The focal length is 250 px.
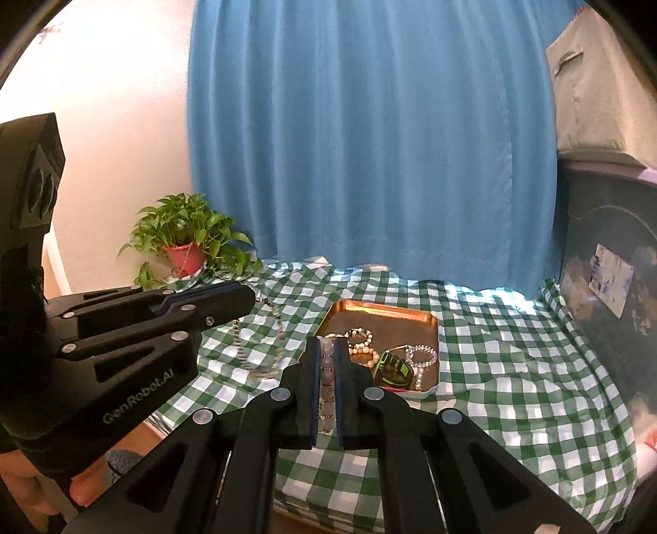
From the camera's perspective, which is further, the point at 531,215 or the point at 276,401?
the point at 531,215

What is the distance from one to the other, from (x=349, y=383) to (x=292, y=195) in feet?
2.457

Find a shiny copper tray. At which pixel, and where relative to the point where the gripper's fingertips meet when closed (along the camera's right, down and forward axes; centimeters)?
[382,309], offset (13.1, 3.6, 46.7)

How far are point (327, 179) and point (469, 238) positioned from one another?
444 mm

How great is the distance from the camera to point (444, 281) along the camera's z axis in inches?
28.82

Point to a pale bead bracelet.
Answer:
(327, 381)

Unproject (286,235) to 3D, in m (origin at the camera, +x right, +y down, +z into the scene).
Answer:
(-0.133, -0.143, 0.811)

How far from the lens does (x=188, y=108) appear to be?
735 mm

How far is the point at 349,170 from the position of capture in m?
0.668

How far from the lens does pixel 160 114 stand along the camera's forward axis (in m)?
0.649

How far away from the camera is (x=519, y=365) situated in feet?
1.236

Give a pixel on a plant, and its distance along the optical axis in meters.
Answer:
[187,234], 0.723 meters

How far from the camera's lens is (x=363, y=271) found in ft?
2.655

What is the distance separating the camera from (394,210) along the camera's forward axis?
26.92 inches

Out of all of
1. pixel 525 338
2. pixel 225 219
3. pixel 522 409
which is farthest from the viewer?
pixel 225 219

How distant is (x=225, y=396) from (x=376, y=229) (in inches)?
24.33

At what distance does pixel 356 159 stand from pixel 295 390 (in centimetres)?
69.8

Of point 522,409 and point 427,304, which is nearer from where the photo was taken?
point 522,409

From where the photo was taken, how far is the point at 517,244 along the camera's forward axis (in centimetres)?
54.4

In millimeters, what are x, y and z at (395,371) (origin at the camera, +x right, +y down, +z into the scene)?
(113, 155, 393)
